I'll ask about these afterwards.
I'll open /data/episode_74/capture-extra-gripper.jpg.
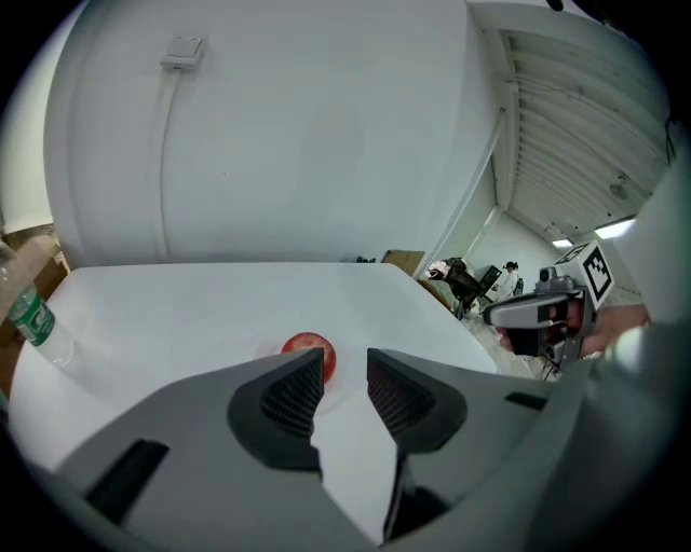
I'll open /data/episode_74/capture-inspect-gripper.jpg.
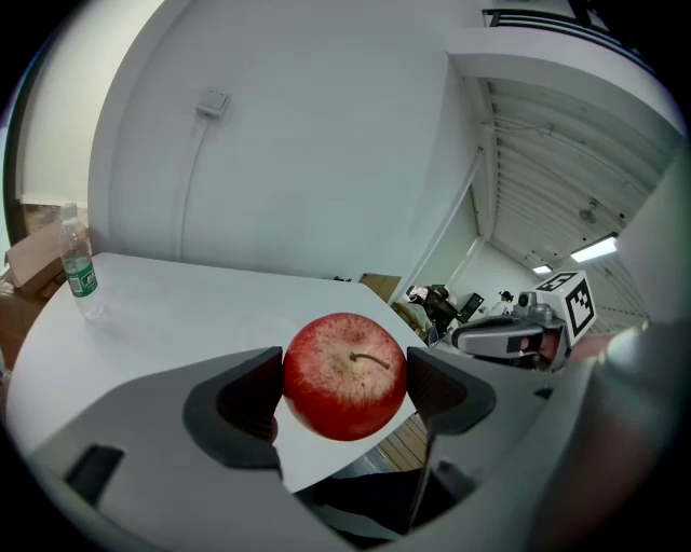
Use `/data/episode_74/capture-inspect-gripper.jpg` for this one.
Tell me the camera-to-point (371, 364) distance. 75 mm.
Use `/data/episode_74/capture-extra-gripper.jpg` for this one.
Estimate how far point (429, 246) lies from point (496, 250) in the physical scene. 4316 mm.
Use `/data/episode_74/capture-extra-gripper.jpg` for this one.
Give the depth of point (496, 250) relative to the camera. 3732 mm.
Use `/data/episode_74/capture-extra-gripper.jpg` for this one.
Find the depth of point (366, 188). 590 mm.
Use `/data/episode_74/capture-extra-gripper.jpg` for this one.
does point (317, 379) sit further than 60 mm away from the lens Yes.
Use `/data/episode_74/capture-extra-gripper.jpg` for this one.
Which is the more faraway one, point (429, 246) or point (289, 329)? Point (429, 246).
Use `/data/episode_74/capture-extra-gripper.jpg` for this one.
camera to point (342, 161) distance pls 460 mm.
